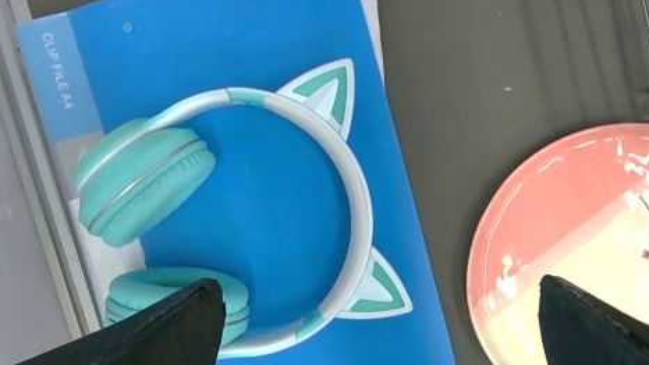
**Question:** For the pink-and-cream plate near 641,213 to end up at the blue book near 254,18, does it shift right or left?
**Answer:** left

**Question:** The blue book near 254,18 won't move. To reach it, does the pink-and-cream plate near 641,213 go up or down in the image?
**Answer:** up

